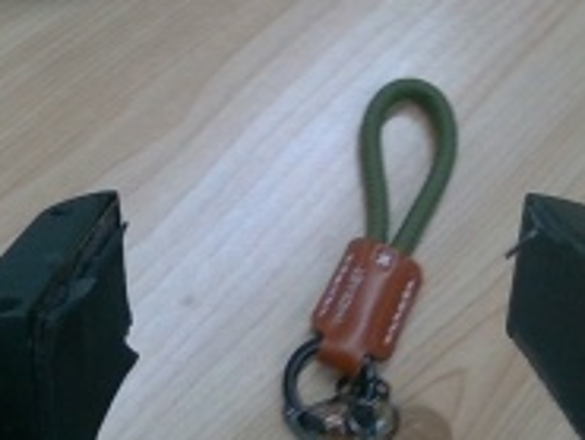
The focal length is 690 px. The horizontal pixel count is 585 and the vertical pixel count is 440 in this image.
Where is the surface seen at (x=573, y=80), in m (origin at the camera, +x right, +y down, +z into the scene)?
(0.102, -0.050, 0.253)

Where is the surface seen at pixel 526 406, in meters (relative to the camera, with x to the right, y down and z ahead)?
(0.071, 0.057, 0.207)

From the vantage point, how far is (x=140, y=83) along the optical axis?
239mm

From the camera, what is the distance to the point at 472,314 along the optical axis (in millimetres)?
217

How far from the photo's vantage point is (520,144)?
241 mm

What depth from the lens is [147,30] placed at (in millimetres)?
247

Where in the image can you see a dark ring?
[330, 397]

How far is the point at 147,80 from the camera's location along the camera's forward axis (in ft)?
0.785

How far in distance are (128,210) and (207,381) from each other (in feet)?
0.200

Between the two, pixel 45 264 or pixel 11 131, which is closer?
pixel 45 264

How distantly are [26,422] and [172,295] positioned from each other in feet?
0.450

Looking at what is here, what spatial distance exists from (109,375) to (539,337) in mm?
64

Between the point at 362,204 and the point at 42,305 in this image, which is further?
the point at 362,204

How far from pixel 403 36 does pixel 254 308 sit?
0.377 feet

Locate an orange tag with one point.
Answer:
(365, 299)

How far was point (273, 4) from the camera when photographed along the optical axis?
10.02 inches

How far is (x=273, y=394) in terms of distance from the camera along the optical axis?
20.3cm

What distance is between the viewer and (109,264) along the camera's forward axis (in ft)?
0.321
